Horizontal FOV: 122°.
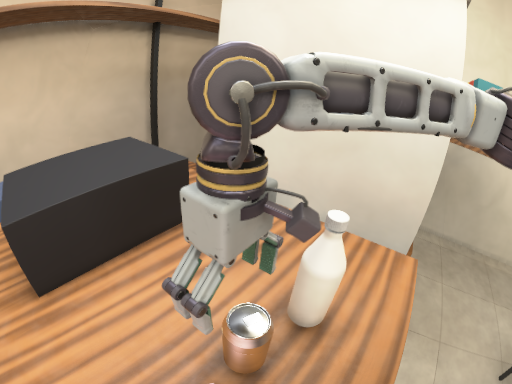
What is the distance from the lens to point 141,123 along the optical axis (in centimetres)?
167.4

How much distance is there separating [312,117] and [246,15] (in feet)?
2.65

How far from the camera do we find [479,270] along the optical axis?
4.926ft

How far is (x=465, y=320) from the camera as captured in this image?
106.4cm

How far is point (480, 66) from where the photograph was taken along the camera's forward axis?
4.184 ft

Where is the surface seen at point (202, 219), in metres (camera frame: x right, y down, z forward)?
(-0.044, 0.023, 0.195)

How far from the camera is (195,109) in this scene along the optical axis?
0.15 meters

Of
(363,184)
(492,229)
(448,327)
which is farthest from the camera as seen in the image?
(492,229)

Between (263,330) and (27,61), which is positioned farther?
(27,61)

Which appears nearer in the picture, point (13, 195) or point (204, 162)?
point (204, 162)

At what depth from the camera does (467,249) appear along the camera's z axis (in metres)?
1.80

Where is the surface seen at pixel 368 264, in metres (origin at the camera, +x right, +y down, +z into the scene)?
(0.281, 0.181, 0.539)

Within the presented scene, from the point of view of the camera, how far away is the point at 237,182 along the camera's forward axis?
185mm

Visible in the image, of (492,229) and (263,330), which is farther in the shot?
(492,229)

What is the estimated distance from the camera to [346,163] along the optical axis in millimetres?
710

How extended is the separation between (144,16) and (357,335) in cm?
185.4

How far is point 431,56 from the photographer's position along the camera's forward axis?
449mm

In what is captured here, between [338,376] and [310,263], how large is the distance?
20.1cm

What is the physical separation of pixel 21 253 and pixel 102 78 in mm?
1457

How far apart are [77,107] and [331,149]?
5.052 ft

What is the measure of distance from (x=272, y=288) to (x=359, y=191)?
43.2cm

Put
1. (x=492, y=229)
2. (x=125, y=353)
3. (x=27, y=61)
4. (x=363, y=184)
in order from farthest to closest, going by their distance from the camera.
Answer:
(x=492, y=229)
(x=27, y=61)
(x=363, y=184)
(x=125, y=353)

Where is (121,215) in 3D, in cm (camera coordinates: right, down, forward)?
(-29.4, 5.1, 47.0)
